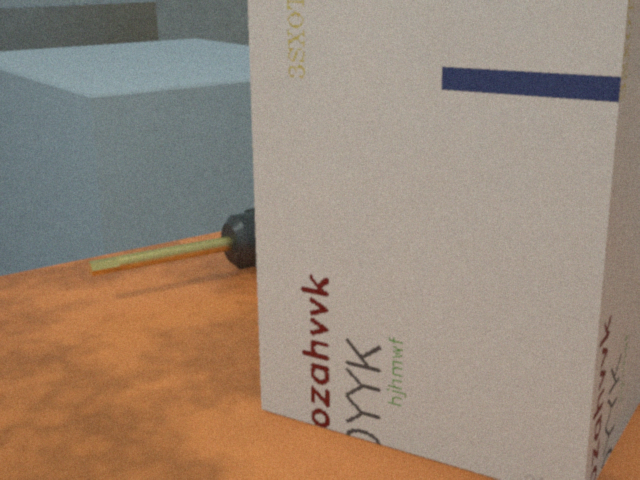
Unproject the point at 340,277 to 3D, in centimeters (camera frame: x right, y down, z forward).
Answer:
(0.5, 0.9, 21.8)

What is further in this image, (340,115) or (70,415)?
(70,415)

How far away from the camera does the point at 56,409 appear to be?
246mm

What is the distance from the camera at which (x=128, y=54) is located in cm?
165.4

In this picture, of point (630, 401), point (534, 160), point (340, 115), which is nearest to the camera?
point (534, 160)

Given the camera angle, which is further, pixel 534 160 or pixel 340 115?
pixel 340 115

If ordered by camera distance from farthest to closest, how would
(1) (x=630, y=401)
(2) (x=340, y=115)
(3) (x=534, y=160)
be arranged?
(1) (x=630, y=401) > (2) (x=340, y=115) > (3) (x=534, y=160)

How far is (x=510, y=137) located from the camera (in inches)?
7.31

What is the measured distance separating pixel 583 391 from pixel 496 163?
52mm

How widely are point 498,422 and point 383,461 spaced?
3.1cm

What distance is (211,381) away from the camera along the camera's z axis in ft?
0.855

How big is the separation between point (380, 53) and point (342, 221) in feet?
0.134

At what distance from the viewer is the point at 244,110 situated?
4.318ft

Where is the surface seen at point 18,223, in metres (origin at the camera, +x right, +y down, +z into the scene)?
(-0.524, -0.029, 1.562)

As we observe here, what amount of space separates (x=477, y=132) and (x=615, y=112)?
0.029m

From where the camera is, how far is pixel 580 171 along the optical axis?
180 mm

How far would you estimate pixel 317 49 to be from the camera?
8.04 inches

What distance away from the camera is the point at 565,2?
17.3cm

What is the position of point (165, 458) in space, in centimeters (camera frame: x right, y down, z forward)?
(-3.8, 5.4, 22.1)

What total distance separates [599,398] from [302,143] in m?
0.089

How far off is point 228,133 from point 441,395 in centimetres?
112.7

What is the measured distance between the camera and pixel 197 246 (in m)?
0.338
